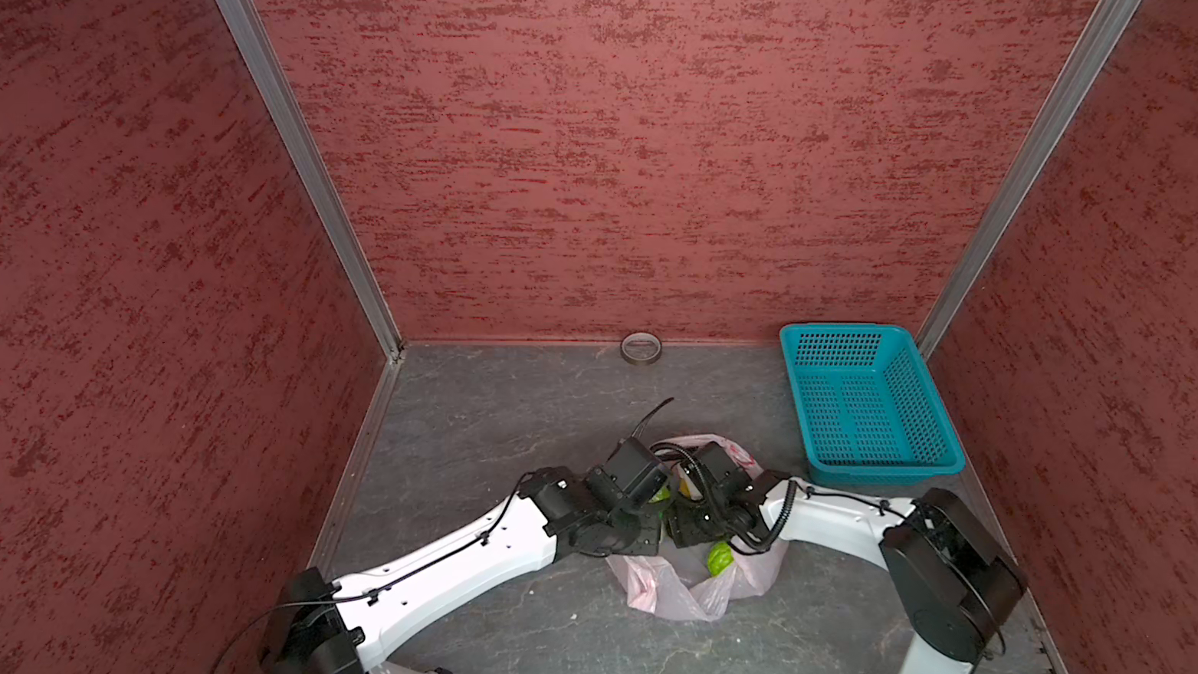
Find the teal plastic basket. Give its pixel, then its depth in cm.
(871, 410), 113.0 cm
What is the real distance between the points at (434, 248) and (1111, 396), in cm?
114.5
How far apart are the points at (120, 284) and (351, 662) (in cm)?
52.0
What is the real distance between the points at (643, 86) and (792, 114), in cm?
24.1
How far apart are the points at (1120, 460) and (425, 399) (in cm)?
116.8
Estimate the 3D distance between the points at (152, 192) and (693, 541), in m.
0.817
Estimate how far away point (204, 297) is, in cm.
72.5
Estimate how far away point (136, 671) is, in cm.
62.4
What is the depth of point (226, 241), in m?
0.765
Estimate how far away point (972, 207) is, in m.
1.022
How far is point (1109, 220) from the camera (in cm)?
79.9
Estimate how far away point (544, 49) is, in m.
0.806
